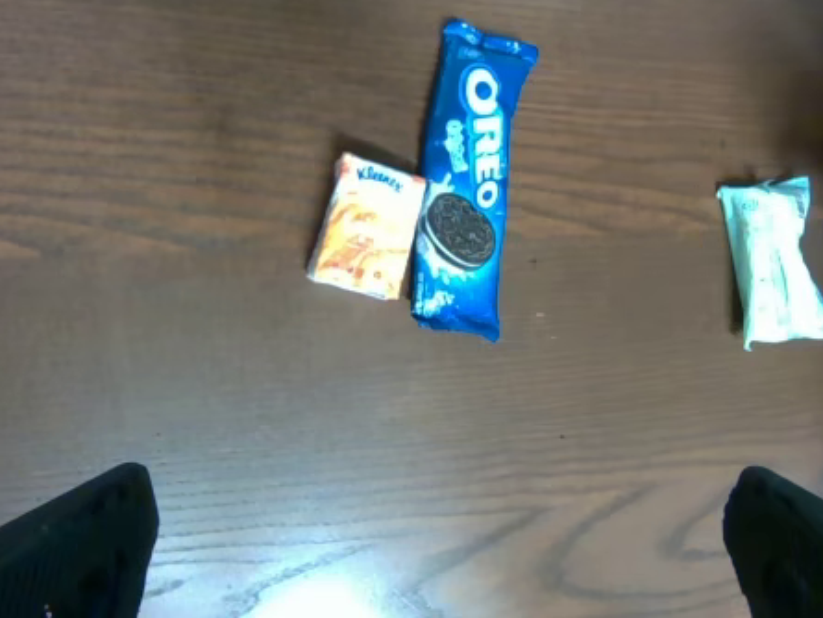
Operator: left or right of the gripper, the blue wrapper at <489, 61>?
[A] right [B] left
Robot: A
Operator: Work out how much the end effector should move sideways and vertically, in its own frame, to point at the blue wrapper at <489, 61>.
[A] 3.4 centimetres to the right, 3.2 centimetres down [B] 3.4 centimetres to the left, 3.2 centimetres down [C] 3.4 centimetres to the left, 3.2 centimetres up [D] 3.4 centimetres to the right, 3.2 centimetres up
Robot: D
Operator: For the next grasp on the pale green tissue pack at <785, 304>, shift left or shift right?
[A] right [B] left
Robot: A
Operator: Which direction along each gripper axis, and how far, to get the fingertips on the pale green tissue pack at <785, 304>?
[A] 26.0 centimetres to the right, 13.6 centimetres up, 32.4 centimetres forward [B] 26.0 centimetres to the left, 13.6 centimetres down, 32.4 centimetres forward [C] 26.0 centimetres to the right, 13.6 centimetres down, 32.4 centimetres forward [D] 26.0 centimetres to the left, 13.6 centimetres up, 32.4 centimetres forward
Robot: C
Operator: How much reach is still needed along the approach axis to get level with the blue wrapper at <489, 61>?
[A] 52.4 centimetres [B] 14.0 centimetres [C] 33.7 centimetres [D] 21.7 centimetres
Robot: C
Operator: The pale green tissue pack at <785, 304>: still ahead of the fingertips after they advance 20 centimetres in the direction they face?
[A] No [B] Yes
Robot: B
